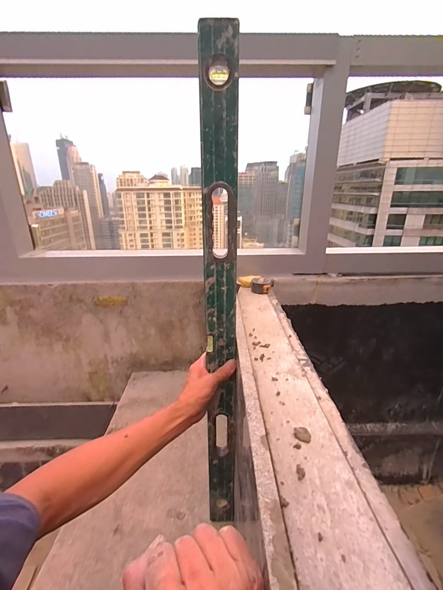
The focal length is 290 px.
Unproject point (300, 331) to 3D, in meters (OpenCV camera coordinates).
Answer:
(0.373, 0.171, 1.341)

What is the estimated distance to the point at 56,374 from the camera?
1370 millimetres

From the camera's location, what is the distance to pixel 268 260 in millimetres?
1244

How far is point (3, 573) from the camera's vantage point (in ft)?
0.79

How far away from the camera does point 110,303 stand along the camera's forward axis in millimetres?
1229

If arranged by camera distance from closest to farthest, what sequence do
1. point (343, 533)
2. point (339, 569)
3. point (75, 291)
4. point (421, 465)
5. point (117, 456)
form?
point (339, 569) → point (343, 533) → point (117, 456) → point (75, 291) → point (421, 465)

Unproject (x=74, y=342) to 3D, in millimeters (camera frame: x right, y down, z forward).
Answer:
(-671, 218, 1303)

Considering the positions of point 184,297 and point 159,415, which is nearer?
point 159,415

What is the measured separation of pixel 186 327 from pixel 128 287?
0.30 m

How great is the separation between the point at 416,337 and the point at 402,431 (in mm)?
522

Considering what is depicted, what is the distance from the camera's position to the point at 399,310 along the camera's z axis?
1313mm

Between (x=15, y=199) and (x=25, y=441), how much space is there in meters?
1.25

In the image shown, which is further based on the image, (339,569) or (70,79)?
(70,79)

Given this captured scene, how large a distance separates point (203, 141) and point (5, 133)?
116.3 centimetres

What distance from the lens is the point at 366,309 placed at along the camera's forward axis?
1.31m

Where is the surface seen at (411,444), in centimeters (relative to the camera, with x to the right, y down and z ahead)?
(100.1, 78.9, 150.6)

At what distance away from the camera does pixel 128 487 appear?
2.709 feet

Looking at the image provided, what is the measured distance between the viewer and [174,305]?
124.6cm

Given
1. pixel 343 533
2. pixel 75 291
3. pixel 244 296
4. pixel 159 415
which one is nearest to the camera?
pixel 343 533

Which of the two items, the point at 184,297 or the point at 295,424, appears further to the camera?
the point at 184,297

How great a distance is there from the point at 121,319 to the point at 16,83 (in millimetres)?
1020

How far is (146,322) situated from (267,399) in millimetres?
874

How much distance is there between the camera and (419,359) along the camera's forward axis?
1.41 m
